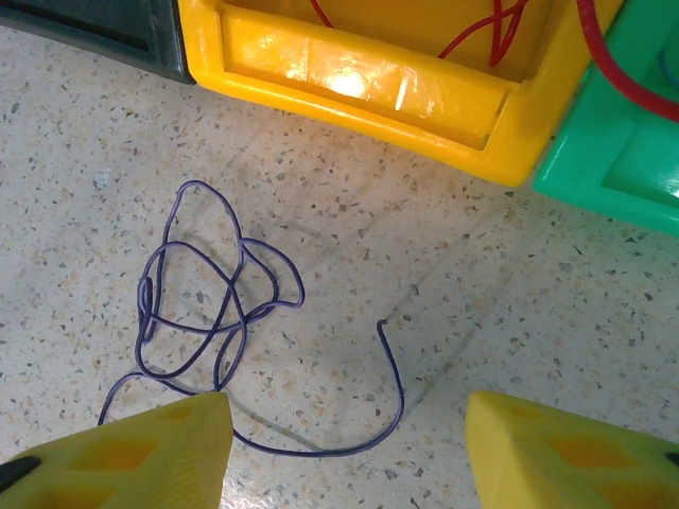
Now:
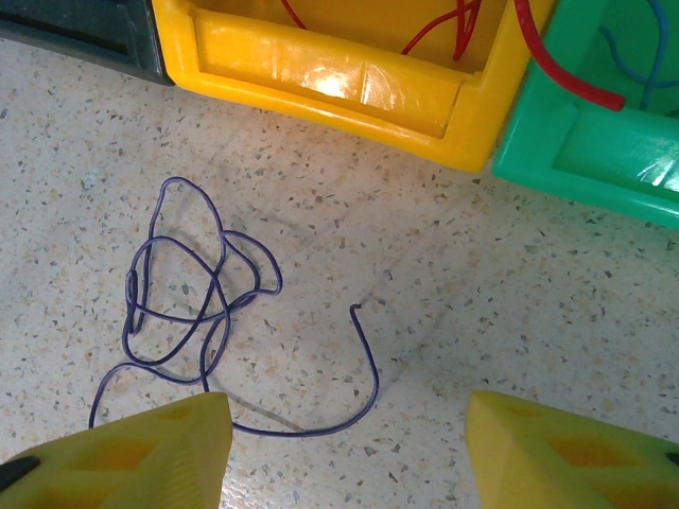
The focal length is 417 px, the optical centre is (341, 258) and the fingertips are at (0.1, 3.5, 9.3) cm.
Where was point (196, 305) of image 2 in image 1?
[210, 314]
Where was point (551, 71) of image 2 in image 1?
[615, 80]
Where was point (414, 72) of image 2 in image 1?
[455, 78]
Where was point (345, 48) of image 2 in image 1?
[380, 50]
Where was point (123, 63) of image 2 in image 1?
[142, 59]
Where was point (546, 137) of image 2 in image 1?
[598, 153]
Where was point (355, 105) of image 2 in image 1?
[389, 111]
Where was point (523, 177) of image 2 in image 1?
[566, 193]
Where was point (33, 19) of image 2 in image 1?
[49, 10]
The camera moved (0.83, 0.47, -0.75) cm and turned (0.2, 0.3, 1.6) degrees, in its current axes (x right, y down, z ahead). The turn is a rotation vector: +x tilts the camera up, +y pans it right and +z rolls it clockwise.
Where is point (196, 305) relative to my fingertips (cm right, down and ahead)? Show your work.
Same point in image 1: (210, 314)
Lens distortion: small
Without the rotation = (210, 314) rotated by (-0.2, -0.3, -1.6) degrees = (209, 319)
Parallax in y = 319 - 305 = 14 px
Pixels from centre = 319 - 258 = 61 px
Depth = (focal length × move down - pixels from centre × move ahead) / parallax = (417 × 0.47 - 61 × (-0.75)) / 14 = (195.99 - (-45.75)) / 14 = 241.74 / 14 = 17.3 cm
Right of the camera = (x - centre x) × depth / focal length = (196 - 341) × 17.3 / 417 = -6.0 cm
Down from the camera = (y - centre y) × depth / focal length = (305 - 258) × 17.3 / 417 = 1.9 cm
Offset = (right, down, depth) - fingertips = (-6.0, 1.9, 17.3) - (0.1, 3.5, 9.3) = (-6.1, -1.6, 8.0) cm
Between the fingers? no
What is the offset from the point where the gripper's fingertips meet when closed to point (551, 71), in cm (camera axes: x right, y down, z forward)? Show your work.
Same point in image 1: (615, 80)
Lens distortion: small
Without the rotation = (615, 80) rotated by (-0.2, -0.3, -1.6) degrees = (606, 75)
Parallax in x = 606 - 551 = 55 px
Pixels from centre = 606 - 341 = 265 px
Depth = (focal length × move right - pixels from centre × move ahead) / parallax = (417 × 0.83 - 265 × (-0.75)) / 55 = (346.11 - (-198.75)) / 55 = 544.86 / 55 = 9.9 cm
Right of the camera = (x - centre x) × depth / focal length = (551 - 341) × 9.9 / 417 = 5.0 cm
Down from the camera = (y - centre y) × depth / focal length = (71 - 258) × 9.9 / 417 = -4.4 cm
Offset = (right, down, depth) - fingertips = (5.0, -4.4, 9.9) - (0.1, 3.5, 9.3) = (4.9, -7.9, 0.6) cm
Between the fingers? no
